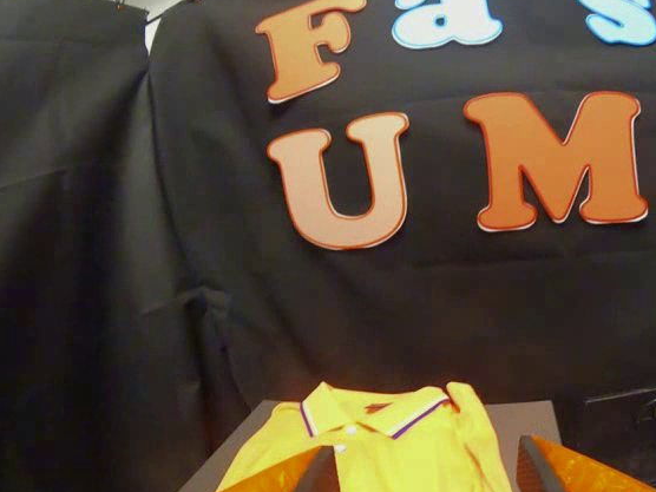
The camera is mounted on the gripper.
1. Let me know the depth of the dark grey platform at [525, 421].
about 31.6 cm
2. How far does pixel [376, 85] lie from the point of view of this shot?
about 77.1 cm
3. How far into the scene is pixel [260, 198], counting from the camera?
about 93.9 cm
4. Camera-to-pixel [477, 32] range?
about 67.2 cm
